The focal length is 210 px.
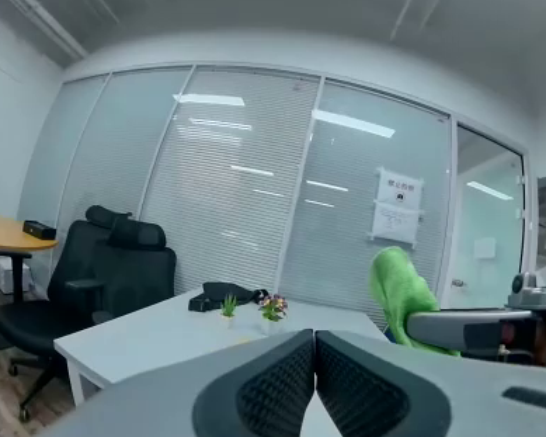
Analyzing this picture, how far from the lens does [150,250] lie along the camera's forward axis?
1.27 metres

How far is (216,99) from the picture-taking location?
1.52 meters

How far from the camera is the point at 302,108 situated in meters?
1.42

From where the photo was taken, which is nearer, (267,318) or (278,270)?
(267,318)

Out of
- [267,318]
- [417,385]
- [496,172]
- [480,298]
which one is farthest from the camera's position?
[496,172]

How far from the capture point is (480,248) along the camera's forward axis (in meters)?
1.17

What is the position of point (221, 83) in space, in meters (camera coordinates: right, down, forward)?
(-0.437, -1.064, 1.543)

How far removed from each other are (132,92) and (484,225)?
326.9 centimetres

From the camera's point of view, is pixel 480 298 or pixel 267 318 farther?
pixel 480 298

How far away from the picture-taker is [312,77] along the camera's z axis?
144.7cm

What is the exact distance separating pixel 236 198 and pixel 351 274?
888 millimetres

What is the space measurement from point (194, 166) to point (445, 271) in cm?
189.8

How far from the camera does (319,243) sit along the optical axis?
129.2 centimetres

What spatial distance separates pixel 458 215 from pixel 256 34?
226.8 cm

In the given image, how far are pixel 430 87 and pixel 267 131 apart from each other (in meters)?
1.43

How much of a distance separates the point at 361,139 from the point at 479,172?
1110 millimetres

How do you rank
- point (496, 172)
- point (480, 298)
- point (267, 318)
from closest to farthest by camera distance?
point (267, 318)
point (480, 298)
point (496, 172)

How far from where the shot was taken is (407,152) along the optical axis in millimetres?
1284

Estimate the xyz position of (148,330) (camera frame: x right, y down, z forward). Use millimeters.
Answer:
(-394, 335, 570)

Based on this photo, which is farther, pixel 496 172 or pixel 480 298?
pixel 496 172

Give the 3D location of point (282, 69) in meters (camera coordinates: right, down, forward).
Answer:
(0.042, -1.144, 1.452)

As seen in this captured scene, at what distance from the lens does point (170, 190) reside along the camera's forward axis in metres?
1.47

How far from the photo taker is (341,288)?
4.047 ft
